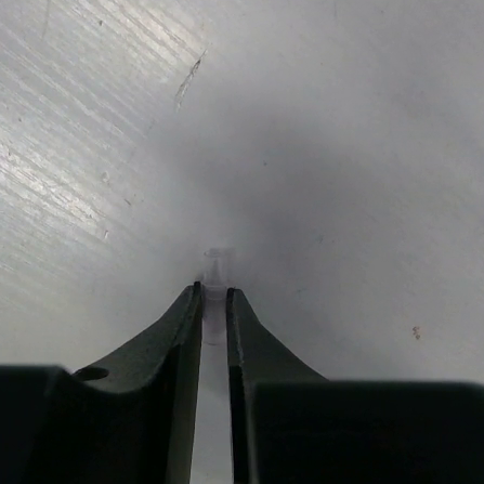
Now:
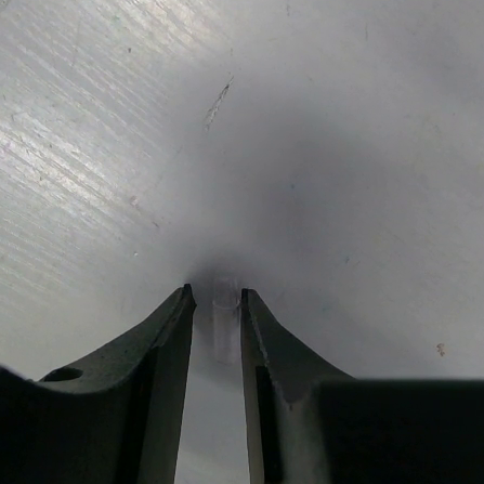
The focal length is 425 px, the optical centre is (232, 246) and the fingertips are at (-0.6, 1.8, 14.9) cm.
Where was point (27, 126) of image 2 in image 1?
out of view
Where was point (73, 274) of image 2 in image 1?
[42, 254]
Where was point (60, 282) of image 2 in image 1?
[29, 262]
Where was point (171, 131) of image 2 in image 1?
[143, 106]
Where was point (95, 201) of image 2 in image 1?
[66, 178]
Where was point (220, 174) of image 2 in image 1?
[192, 151]
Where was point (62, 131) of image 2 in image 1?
[31, 105]
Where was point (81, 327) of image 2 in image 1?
[52, 311]
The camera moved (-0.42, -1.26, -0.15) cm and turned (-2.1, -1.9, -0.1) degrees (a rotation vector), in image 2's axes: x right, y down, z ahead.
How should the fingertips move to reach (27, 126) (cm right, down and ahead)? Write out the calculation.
In image 1: out of view, so can't triangulate
Depth ≈ 13.0 cm
Right of the camera = (x - centre x) × depth / focal length = (27 - 232) × 13.0 / 425 = -6.3 cm
Down from the camera = (y - centre y) × depth / focal length = (126 - 246) × 13.0 / 425 = -3.7 cm
From the fingertips = (right, down, depth) - fingertips = (-6.3, -3.7, 13.0) - (-0.6, 1.8, 14.9) = (-5.7, -5.5, -1.9) cm
If I closed now, would that point be between the fingertips? no
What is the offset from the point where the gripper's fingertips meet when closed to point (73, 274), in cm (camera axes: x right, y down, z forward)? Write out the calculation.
In image 1: (42, 254)
Lens distortion: small
Corrected for the turn = (42, 254) rotated by (2.1, 1.9, 0.1) degrees = (59, 238)
Shift in y = 238 - 274 = -36 px
Pixels from centre = 238 - 246 = -8 px
Depth = (focal length × move down - pixels from centre × move ahead) / shift = (425 × (-1.26) - (-8) × (-0.15)) / (-36) = (-535.5 - 1.2) / (-36) = -536.7 / (-36) = 14.9 cm
Right of the camera = (x - centre x) × depth / focal length = (73 - 232) × 14.9 / 425 = -5.6 cm
Down from the camera = (y - centre y) × depth / focal length = (274 - 246) × 14.9 / 425 = 1.0 cm
From the fingertips = (right, down, depth) - fingertips = (-5.6, 1.0, 14.9) - (-0.6, 1.8, 14.9) = (-5.0, -0.8, 0.0) cm
If I closed now, would that point be between the fingertips? no
